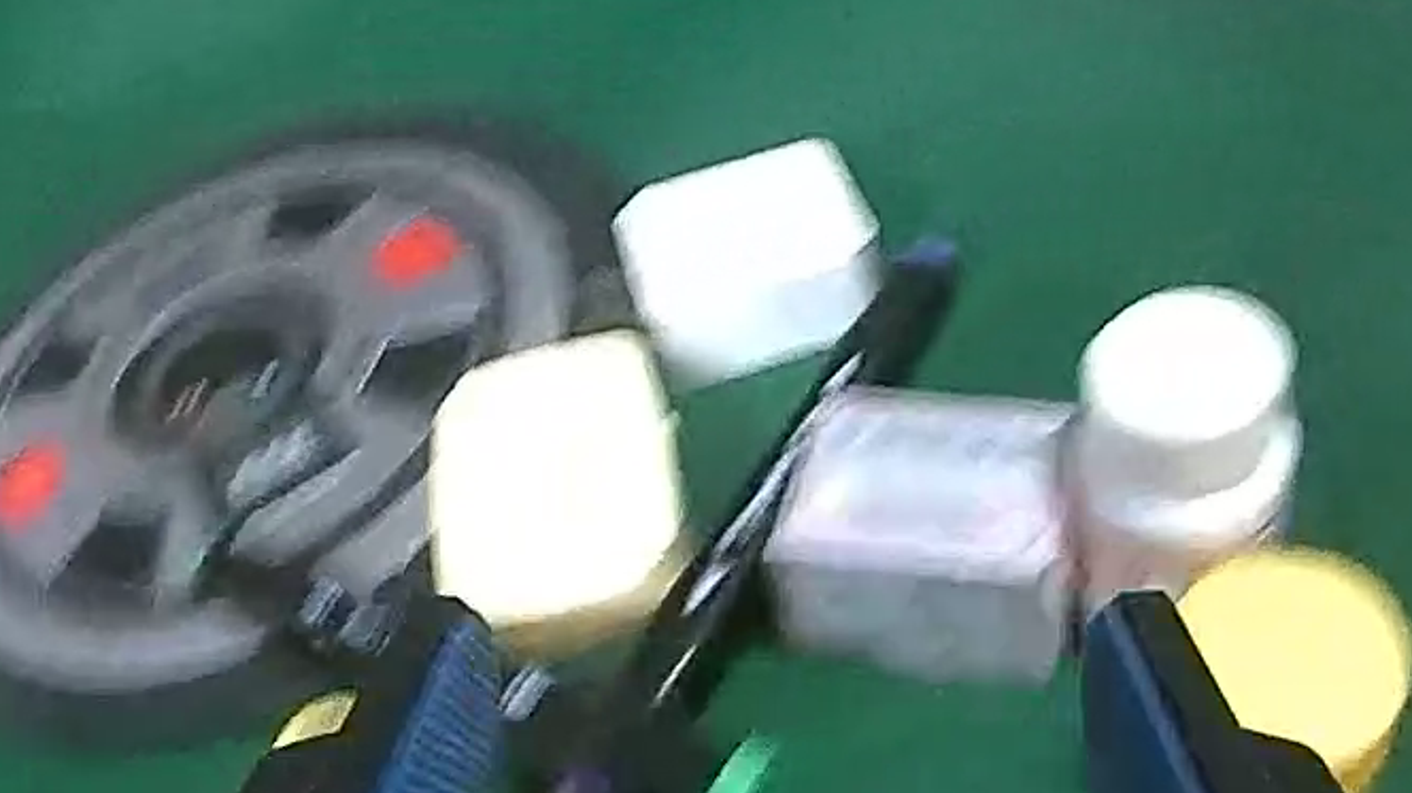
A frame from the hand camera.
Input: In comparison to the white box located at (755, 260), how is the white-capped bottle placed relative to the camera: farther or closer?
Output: Closer
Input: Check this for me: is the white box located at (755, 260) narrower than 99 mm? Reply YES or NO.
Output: YES
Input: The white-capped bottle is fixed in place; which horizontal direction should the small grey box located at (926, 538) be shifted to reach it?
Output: Right
